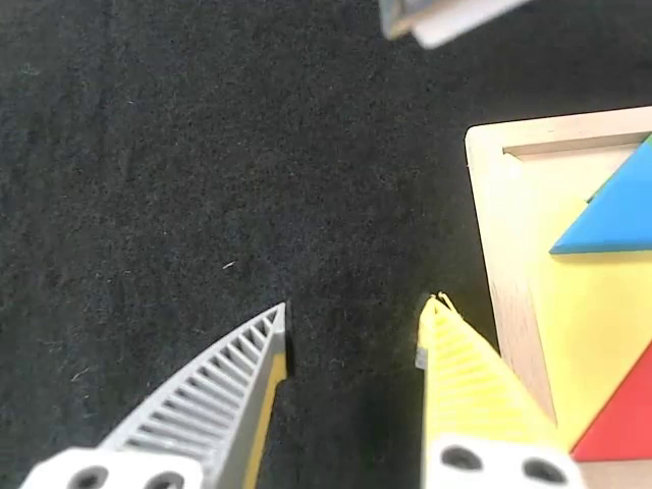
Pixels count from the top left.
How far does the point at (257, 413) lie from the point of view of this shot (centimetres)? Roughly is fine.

10

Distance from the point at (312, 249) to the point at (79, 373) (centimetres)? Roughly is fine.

9

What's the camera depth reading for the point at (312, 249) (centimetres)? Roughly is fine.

16

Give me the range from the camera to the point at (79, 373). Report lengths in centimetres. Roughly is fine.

16

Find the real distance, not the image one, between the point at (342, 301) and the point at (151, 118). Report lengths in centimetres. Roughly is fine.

11

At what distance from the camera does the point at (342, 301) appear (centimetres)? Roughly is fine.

15

